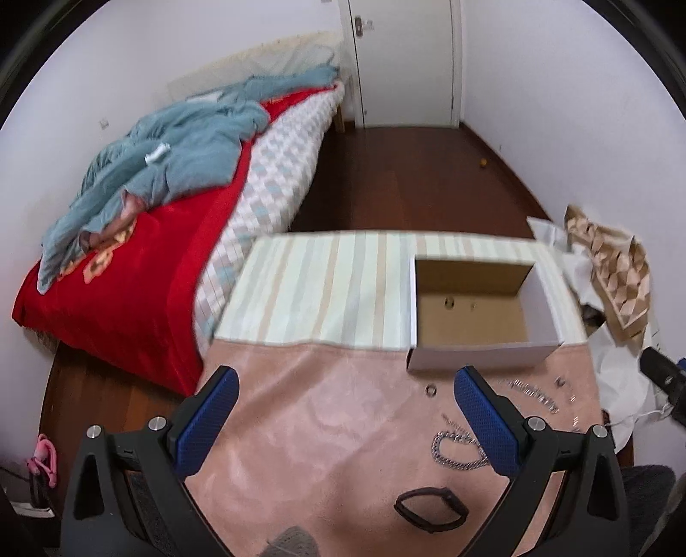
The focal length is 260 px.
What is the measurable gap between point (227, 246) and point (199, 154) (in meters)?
0.342

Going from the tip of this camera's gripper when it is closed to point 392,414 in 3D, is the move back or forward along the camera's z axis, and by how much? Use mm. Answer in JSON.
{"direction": "forward", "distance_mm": 140}

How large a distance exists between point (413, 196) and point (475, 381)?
1.334 meters

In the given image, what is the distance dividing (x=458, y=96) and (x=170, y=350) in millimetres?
2544

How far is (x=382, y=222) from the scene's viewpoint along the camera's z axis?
1169mm

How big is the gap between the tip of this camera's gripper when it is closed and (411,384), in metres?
0.193

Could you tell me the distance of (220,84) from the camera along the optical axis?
4.894ft

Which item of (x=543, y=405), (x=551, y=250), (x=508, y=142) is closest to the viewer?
(x=543, y=405)

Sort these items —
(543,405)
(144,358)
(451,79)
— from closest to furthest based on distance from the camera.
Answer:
1. (543,405)
2. (144,358)
3. (451,79)

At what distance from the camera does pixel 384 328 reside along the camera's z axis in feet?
1.112

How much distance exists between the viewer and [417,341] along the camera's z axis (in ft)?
1.054

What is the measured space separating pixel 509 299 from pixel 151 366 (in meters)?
0.684

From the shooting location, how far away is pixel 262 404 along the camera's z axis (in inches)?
11.34

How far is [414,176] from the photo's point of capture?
139.4cm

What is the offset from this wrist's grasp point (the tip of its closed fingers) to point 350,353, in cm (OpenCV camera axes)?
(0.8, 4.3, 19.2)

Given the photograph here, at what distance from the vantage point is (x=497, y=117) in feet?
4.036

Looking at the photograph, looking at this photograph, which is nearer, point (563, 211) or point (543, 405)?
point (543, 405)

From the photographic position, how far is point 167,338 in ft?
1.187

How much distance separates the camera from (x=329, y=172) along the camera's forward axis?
1.512 metres

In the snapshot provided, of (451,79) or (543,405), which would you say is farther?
(451,79)

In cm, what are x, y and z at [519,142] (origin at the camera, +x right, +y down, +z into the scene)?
(100.5, -85.8, 108.7)

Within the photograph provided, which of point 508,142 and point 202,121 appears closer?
point 202,121

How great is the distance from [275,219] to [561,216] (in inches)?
47.96

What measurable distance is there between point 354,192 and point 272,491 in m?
1.361

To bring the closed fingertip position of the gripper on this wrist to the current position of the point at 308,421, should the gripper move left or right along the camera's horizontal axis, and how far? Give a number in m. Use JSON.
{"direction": "left", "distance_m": 0.042}

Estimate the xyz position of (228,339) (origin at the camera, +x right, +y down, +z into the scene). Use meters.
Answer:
(-0.170, 0.070, 0.352)

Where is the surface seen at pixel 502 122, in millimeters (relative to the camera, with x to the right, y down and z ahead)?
(1006, -1082, 1199)
